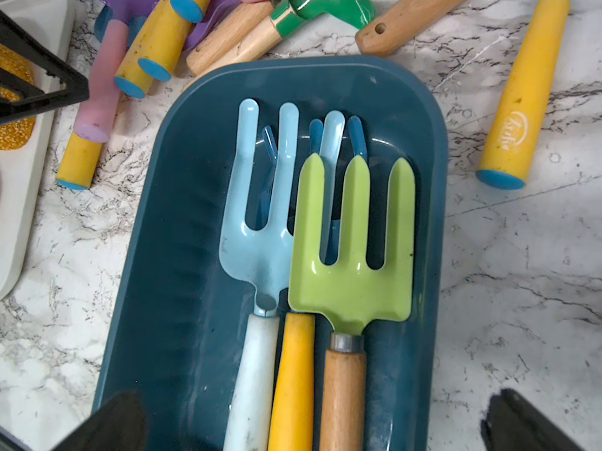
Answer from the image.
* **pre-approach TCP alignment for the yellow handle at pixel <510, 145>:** 10 centimetres to the right; 3 centimetres up
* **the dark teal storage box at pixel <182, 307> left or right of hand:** left
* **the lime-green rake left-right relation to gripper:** right
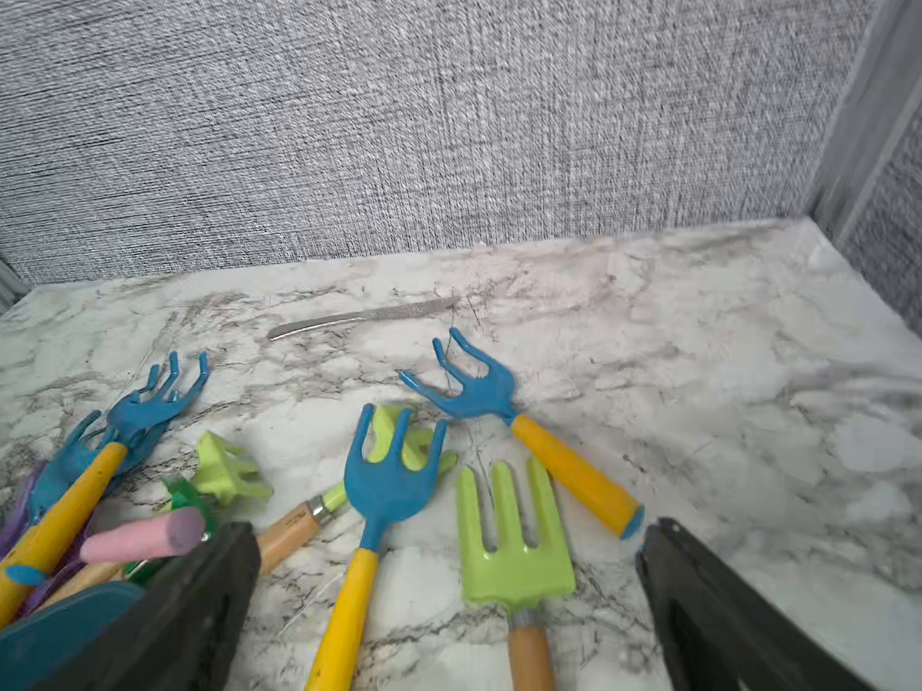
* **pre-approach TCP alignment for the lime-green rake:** 4 centimetres to the right; 17 centimetres down
